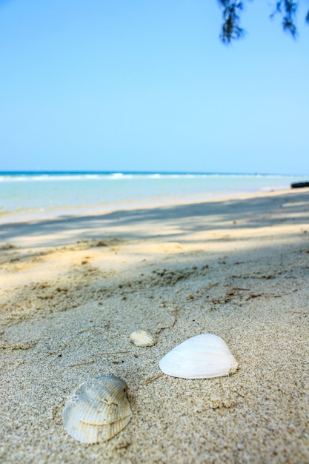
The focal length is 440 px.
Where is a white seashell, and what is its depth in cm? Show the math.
Position in the image: (199, 359)
Endpoints: (158, 362), (233, 356)
Span in the image = sqrt((233 - 158)^2 + (362 - 356)^2) = 75 px
Real span: about 5.5 cm
Depth = focal length * real span / span in the image = 440 * 5.5 / 75 = 32.3 cm
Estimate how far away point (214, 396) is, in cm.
28.9
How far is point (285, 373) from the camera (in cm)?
30.5
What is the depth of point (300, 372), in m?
0.30
